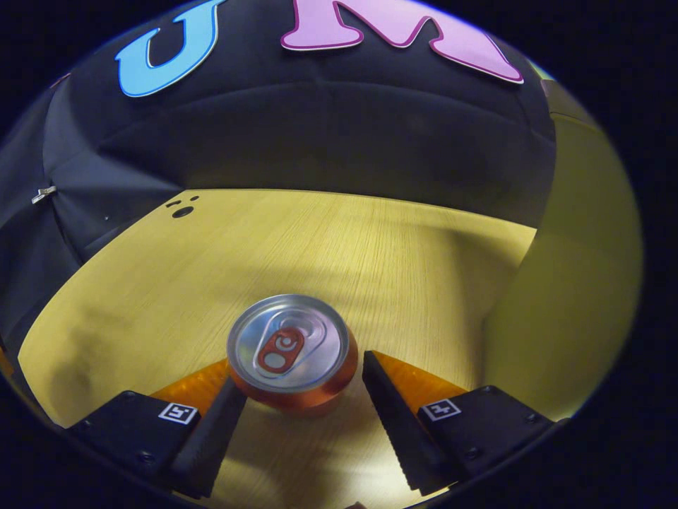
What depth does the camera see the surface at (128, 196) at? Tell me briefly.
44.2 cm, roughly.
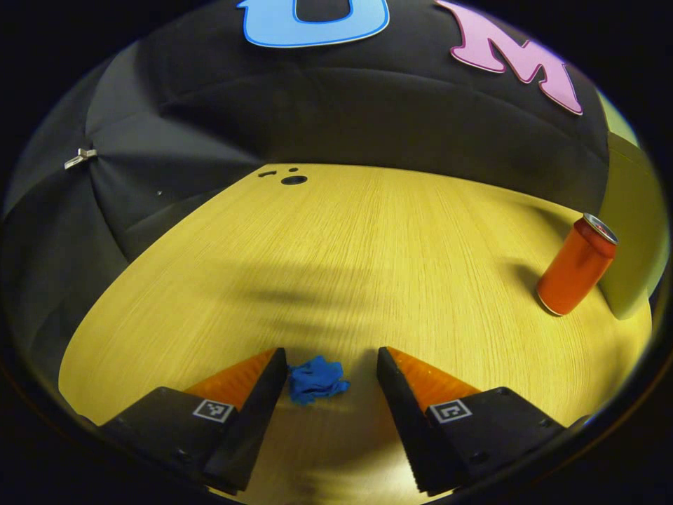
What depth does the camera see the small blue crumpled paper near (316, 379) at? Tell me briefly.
11.8 cm, roughly.
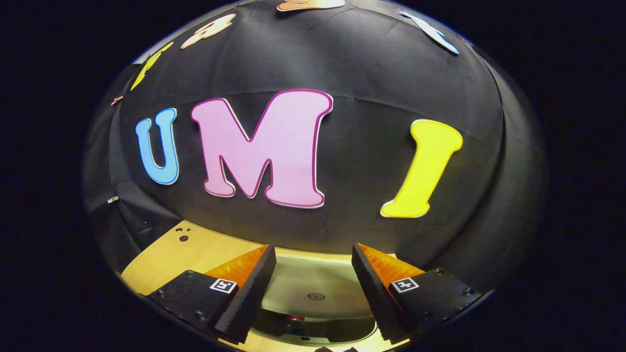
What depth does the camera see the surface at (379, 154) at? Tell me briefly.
29.7 cm, roughly.
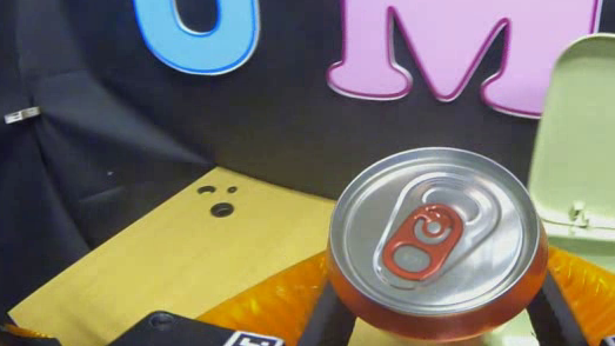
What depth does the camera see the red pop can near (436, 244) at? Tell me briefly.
8.8 cm, roughly.
